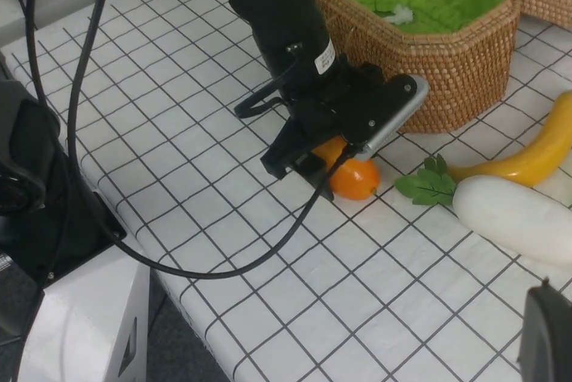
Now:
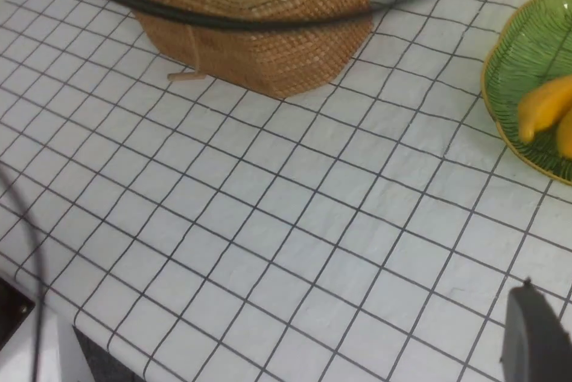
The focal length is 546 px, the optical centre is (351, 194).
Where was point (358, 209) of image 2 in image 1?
[446, 253]
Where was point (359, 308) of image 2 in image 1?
[423, 344]
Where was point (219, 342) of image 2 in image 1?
[284, 326]
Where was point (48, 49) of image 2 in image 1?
[205, 24]
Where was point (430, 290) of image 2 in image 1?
[497, 352]
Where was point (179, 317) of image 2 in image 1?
[255, 291]
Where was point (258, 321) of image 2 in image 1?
[325, 320]
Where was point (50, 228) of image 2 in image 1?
[161, 175]
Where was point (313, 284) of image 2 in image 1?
[385, 306]
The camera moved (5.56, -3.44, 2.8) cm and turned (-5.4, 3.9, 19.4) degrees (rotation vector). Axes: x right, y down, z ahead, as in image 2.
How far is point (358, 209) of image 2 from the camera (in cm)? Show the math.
Same point in image 1: (446, 253)
Lens distortion: small
Without the rotation = (446, 253) rotated by (5.4, -3.9, -19.4) degrees = (414, 174)
Disparity in x = 414 − 358 = 56 px
Pixels from centre = 414 − 351 = 63 px
Depth = (focal length × move right − pixels from centre × move ahead) / disparity = (546 × 5.56 − 63 × 2.8) / 56 = (3035.76 − 176.4) / 56 = 2859.36 / 56 = 51.1 cm
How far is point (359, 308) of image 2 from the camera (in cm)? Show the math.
Same point in image 1: (423, 344)
Lens distortion: small
Without the rotation = (423, 344) rotated by (5.4, -3.9, -19.4) degrees = (421, 265)
Disparity in x = 421 − 359 = 62 px
Pixels from centre = 421 − 351 = 70 px
Depth = (focal length × move right − pixels from centre × move ahead) / disparity = (546 × 5.56 − 70 × 2.8) / 62 = (3035.76 − 196) / 62 = 2839.76 / 62 = 45.8 cm
